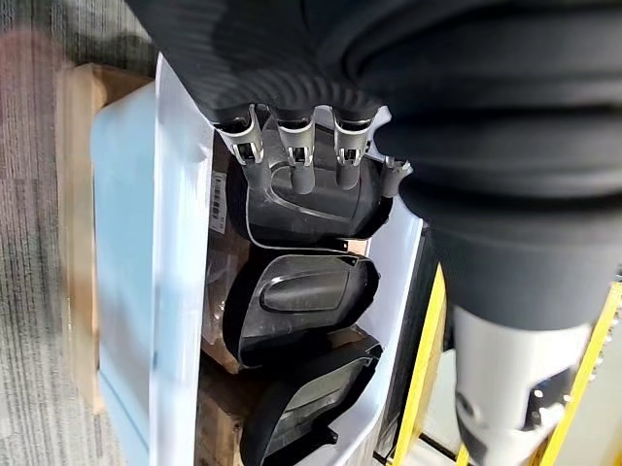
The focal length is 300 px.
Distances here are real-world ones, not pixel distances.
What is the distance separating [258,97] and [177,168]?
0.092 m

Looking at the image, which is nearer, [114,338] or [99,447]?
[114,338]

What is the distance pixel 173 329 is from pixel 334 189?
0.255m

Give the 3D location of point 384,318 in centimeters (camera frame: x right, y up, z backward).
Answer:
(10.8, -11.1, -49.5)

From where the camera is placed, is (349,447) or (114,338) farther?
(349,447)

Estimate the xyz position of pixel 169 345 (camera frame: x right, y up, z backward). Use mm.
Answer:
(-90, -58, -186)

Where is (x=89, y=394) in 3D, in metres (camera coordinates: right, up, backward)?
(-0.321, -0.203, -0.432)

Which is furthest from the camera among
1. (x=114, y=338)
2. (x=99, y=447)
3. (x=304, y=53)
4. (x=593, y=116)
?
(x=99, y=447)

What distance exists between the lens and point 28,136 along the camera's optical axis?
0.427m

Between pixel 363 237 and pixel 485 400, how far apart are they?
0.367m

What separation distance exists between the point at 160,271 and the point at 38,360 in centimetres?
51.2

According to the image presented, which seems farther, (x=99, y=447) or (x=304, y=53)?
(x=99, y=447)

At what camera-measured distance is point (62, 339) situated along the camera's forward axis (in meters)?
0.513

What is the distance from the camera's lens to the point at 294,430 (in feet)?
1.267

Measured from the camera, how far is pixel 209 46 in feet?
0.233

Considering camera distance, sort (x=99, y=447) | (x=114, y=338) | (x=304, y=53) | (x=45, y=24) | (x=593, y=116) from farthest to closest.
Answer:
(x=99, y=447) → (x=45, y=24) → (x=114, y=338) → (x=304, y=53) → (x=593, y=116)

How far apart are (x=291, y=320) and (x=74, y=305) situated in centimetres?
31.6

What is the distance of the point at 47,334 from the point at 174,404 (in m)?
0.464

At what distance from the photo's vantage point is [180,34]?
0.225ft

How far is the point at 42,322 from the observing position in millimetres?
490

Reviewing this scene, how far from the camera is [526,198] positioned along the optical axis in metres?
0.049

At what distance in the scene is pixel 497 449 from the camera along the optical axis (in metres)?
0.071

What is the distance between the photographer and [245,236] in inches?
10.84
